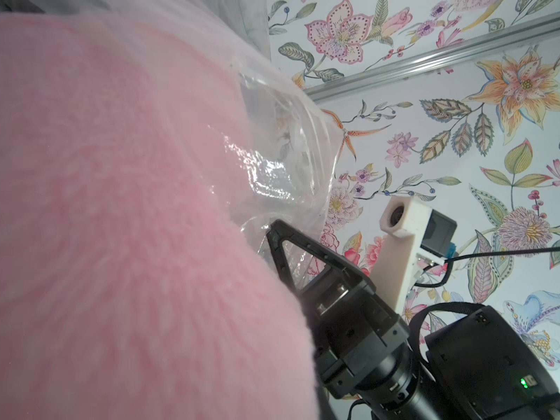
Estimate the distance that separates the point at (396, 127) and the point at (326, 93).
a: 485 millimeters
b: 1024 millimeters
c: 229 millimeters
c
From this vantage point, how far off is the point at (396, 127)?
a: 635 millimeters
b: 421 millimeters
a
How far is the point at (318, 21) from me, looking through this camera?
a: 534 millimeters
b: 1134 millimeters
a
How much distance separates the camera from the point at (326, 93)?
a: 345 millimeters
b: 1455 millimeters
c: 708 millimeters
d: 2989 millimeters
c
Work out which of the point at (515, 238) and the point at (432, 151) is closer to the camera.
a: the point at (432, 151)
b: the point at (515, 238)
b
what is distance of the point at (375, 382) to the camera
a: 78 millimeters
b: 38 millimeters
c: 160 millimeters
c
